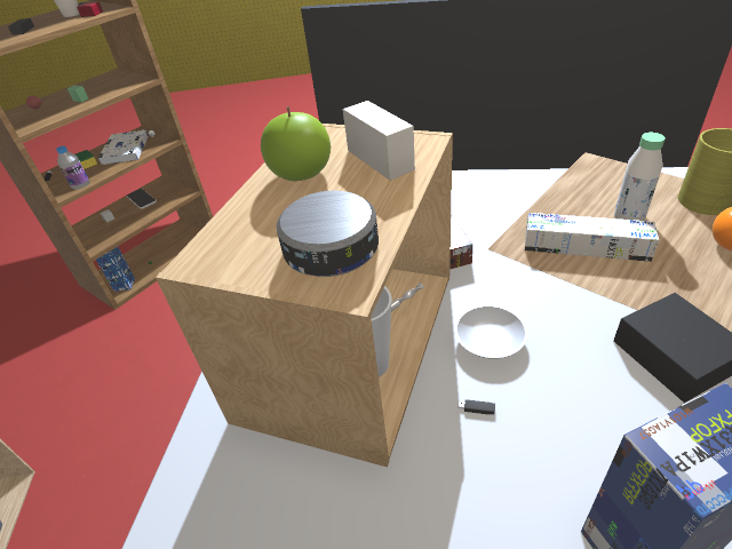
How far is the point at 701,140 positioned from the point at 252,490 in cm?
79.2

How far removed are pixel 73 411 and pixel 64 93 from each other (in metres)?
1.107

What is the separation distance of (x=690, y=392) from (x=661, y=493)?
0.832 ft

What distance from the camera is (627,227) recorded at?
731mm

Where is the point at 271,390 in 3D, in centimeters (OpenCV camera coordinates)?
(-9.4, 11.6, 51.0)

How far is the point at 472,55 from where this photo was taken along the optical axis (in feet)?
3.697

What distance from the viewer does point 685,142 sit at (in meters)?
1.194

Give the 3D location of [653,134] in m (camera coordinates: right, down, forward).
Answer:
(0.416, -0.202, 0.728)

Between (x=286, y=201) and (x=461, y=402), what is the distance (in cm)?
29.7

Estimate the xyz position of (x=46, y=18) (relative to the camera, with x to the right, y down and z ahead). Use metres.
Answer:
(-1.039, -0.830, 1.681)

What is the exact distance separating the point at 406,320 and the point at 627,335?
270 mm

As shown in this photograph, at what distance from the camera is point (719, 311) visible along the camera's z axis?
2.130 ft

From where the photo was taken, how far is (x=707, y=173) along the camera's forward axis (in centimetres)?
76.4

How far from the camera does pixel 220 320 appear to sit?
0.456 m

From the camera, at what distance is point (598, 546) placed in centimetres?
44.6

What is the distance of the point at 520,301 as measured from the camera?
2.287 ft

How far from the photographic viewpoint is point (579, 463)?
0.518 meters
